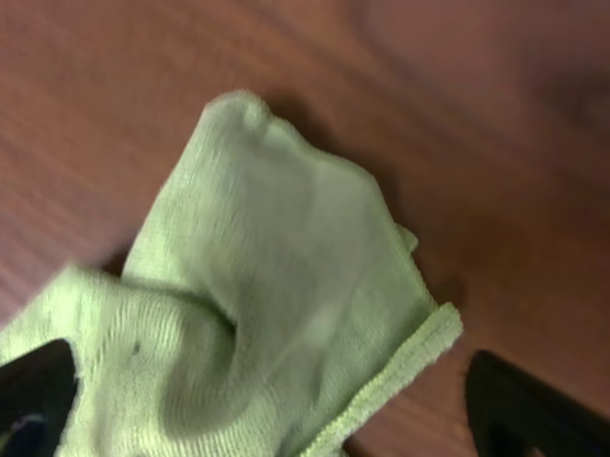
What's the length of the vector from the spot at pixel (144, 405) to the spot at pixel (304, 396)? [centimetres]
Looks like 7.0 cm.
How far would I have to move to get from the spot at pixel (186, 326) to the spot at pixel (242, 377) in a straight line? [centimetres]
Close to 3.3 cm.
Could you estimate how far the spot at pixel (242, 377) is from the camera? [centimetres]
I'd estimate 18.0 cm.
